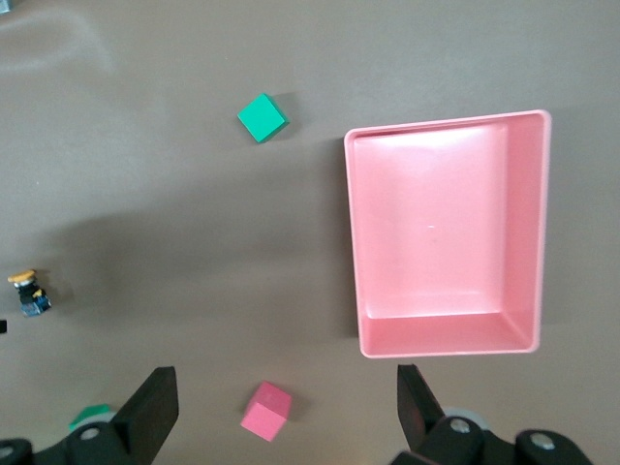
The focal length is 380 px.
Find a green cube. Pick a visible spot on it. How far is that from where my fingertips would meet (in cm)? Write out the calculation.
Where the fingertips would meet: at (287, 370), depth ≈ 16.4 cm
Green cube: at (262, 116), depth ≈ 51.5 cm
Forward = object depth - fingertip depth = 51.5 - 16.4 = 35.1 cm
Right of the fingertips ≈ -5.9 cm
Down from the fingertips ≈ -22.1 cm
Distance = √(forward² + right² + down²) = √(35.1² + (-5.9)² + (-22.1)²) = 41.9 cm
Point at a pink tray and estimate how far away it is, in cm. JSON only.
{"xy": [449, 194], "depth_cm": 56.2}
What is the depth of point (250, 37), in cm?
53.8
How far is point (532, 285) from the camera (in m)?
0.504
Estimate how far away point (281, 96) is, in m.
0.554
